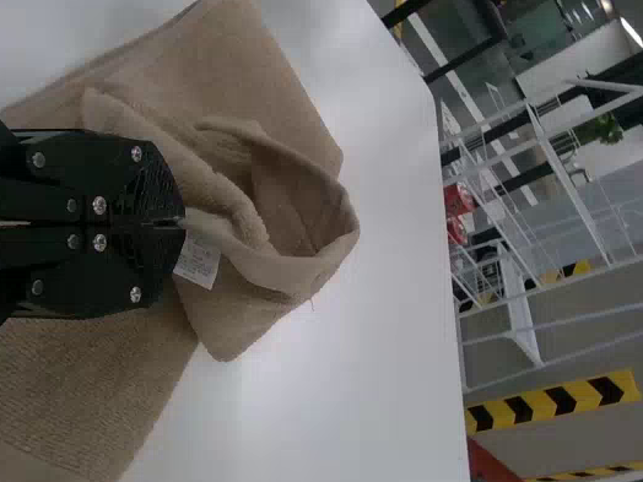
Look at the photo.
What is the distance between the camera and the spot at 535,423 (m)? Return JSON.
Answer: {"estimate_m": 2.18}
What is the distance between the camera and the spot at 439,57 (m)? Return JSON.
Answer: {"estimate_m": 5.53}
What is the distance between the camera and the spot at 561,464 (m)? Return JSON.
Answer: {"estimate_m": 2.44}
